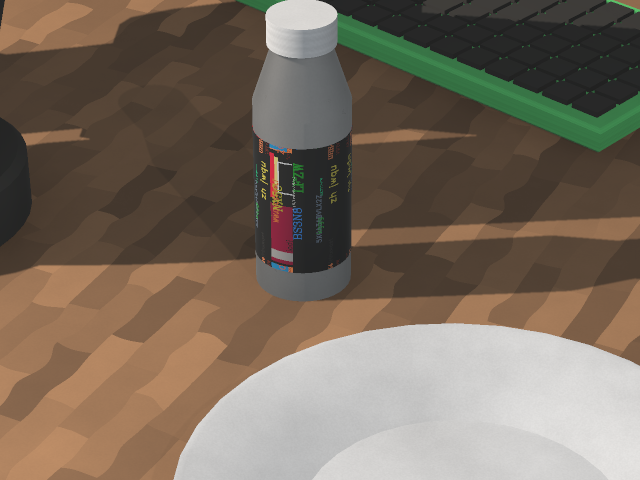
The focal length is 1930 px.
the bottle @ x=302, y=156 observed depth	82 centimetres
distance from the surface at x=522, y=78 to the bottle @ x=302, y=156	22 centimetres
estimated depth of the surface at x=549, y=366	79 centimetres
